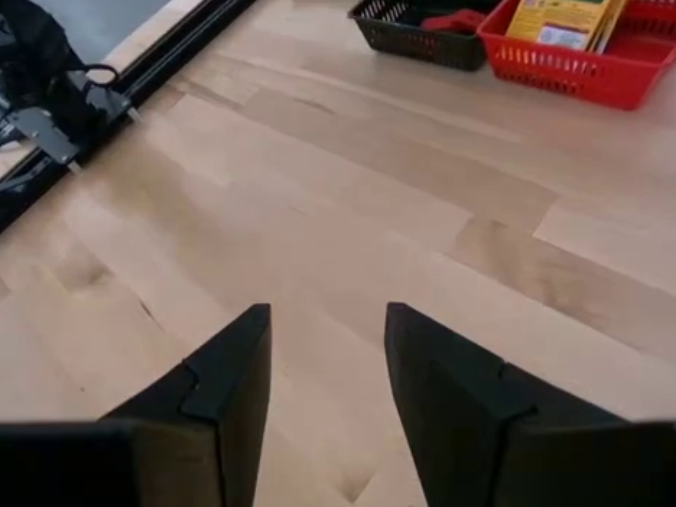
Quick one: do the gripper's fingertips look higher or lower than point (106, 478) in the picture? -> higher
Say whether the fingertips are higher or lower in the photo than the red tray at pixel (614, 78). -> lower
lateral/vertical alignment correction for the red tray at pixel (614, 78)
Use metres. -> right: 0.253 m and up: 0.048 m
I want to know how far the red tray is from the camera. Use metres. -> about 0.377 m
